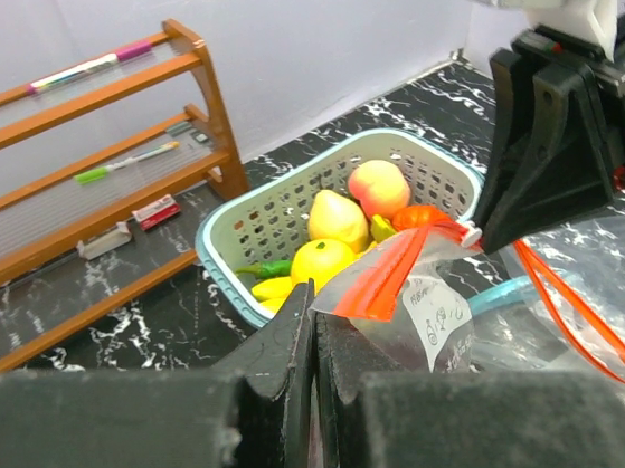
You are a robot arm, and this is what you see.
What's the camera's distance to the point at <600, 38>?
20.2 cm
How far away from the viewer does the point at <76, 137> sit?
66.7 cm
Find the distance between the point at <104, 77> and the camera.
49.0 cm
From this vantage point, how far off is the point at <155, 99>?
70.3 cm
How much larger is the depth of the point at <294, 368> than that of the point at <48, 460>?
5.0 cm
